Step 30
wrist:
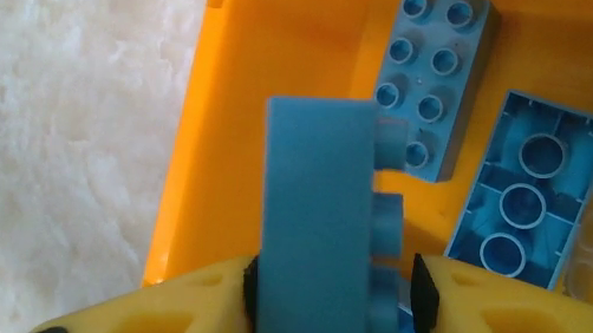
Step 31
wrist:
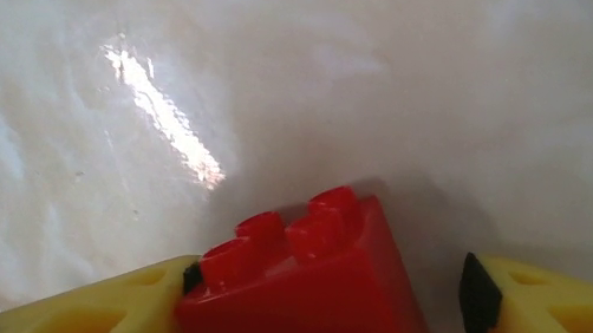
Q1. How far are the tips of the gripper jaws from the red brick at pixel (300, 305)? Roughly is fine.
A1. 1 inch

